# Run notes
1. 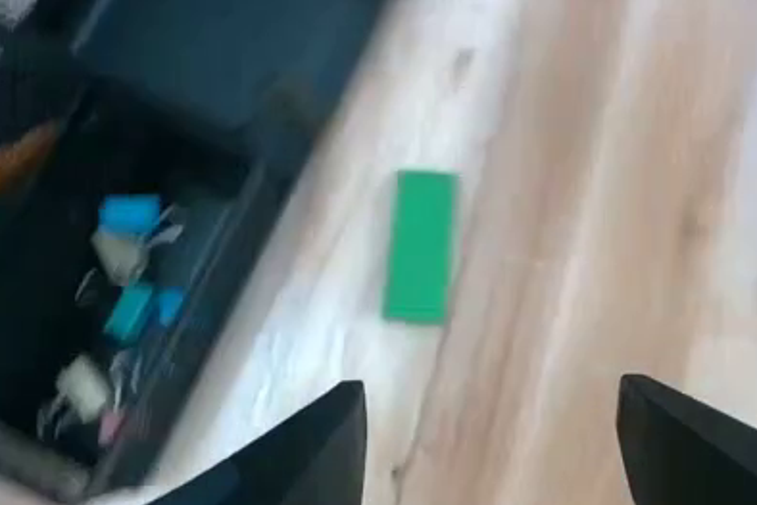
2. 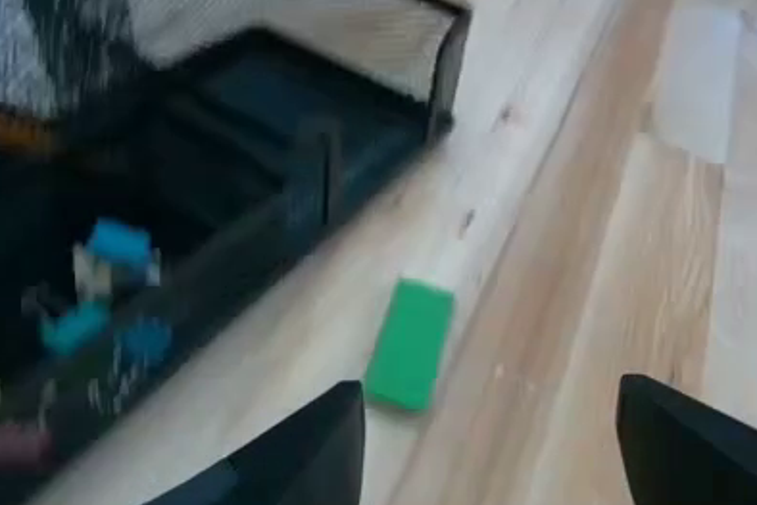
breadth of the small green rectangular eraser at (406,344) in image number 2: 19 mm.
